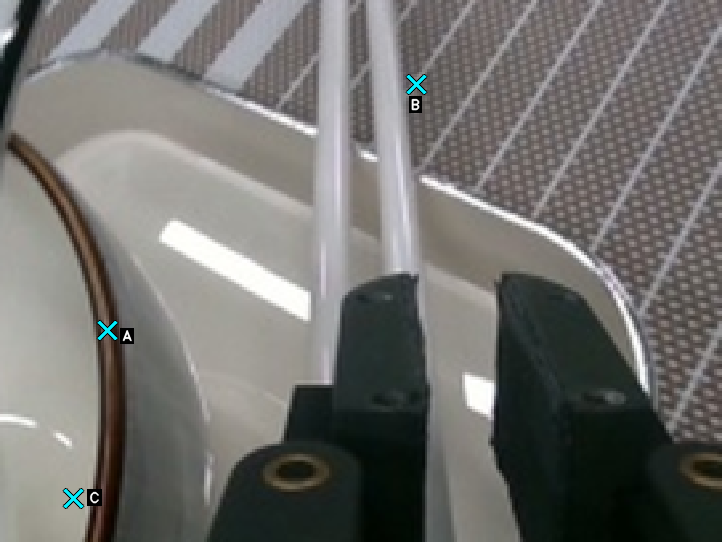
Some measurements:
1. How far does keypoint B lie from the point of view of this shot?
17.4 cm.
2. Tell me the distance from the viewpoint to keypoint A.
8.1 cm.
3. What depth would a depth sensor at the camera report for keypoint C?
13.3 cm.
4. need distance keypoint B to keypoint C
10.5 cm.
